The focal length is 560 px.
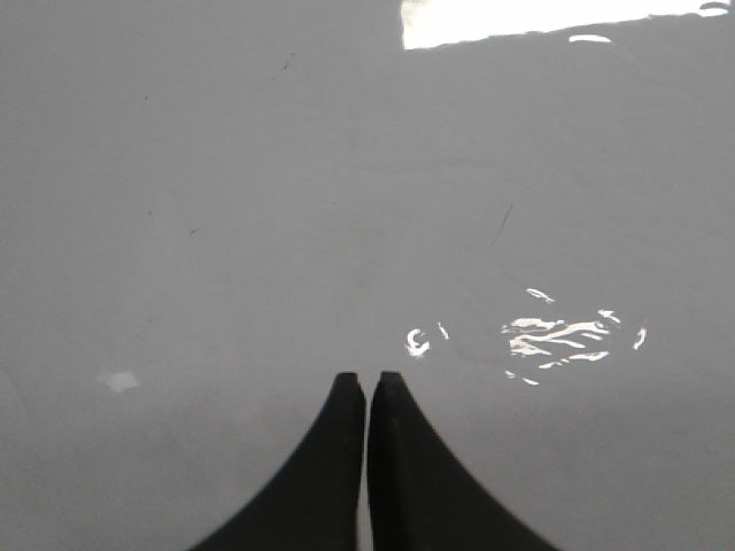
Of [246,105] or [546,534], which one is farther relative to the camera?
[246,105]

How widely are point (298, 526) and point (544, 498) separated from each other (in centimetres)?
13.6

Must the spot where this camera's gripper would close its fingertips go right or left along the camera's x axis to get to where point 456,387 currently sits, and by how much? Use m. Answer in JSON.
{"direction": "right", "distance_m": 0.029}

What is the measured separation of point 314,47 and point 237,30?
0.101ft

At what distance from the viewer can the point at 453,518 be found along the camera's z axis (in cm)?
6.8

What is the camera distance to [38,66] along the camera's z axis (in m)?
0.221

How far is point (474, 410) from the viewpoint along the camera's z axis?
0.184 metres

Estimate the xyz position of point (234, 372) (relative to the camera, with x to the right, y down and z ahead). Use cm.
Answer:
(-4.4, 4.0, 18.9)

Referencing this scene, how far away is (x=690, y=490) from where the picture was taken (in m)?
0.176

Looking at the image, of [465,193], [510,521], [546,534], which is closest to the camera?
[510,521]

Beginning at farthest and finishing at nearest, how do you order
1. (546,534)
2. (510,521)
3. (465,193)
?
(465,193) > (546,534) > (510,521)

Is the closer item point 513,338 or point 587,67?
point 513,338

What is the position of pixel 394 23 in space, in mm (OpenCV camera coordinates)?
(10, -87, 216)

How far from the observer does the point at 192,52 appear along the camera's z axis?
0.717 feet

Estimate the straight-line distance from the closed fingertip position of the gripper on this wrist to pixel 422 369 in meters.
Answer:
0.074

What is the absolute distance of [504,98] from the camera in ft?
0.685

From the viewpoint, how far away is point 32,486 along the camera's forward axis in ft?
0.590

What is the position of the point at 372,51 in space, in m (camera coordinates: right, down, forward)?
(0.002, -0.076, 0.214)

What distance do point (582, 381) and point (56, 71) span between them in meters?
0.223

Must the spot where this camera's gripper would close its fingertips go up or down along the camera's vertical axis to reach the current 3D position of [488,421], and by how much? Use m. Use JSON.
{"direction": "down", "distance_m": 0.022}

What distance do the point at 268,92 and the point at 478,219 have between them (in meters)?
0.091

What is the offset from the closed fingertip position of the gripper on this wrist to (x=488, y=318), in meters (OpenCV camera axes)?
(0.041, -0.011, 0.075)

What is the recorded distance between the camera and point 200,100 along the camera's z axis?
0.214 meters

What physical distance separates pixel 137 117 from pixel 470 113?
0.124 m

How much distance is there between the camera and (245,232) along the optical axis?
0.201 metres

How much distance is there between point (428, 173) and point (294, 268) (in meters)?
0.059
